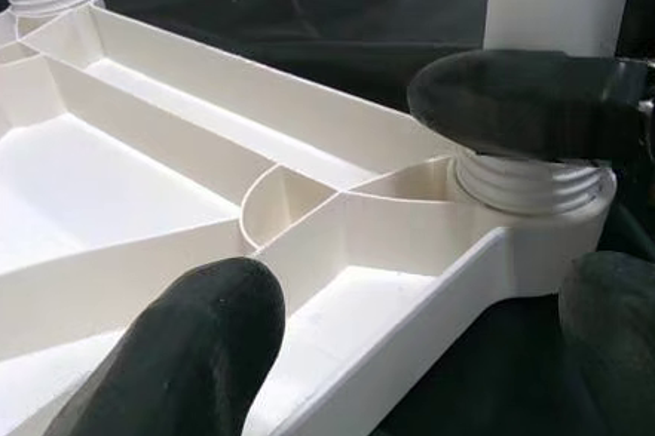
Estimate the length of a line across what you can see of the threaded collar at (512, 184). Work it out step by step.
True size: about 4.1 cm
Opposite edges: (454, 176), (597, 196)
Apparent size = sqrt((597 - 454)^2 + (196 - 176)^2) = 144 px
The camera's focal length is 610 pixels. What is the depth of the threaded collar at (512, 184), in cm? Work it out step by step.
Depth = focal length * true size / apparent size = 610 * 4.1 / 144 = 17.4 cm
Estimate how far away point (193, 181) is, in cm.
25.0
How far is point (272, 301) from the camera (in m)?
0.096
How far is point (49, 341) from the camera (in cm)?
18.6
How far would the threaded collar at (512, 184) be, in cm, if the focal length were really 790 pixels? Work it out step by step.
Depth = focal length * true size / apparent size = 790 * 4.1 / 144 = 22.5 cm
